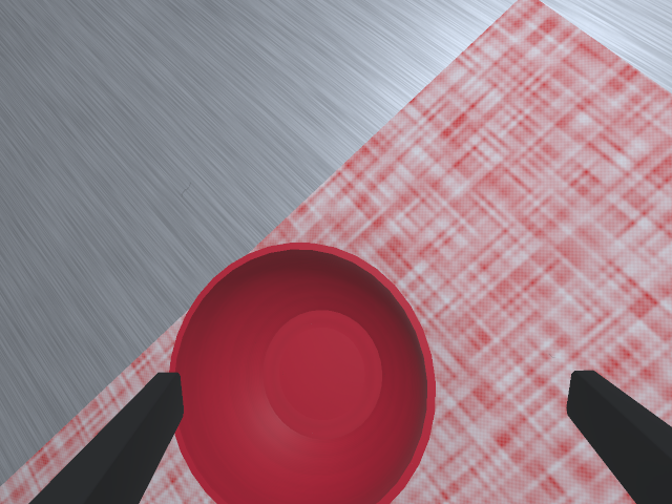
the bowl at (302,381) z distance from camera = 21.5 centimetres
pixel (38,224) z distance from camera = 28.7 centimetres
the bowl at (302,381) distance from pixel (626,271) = 15.4 centimetres
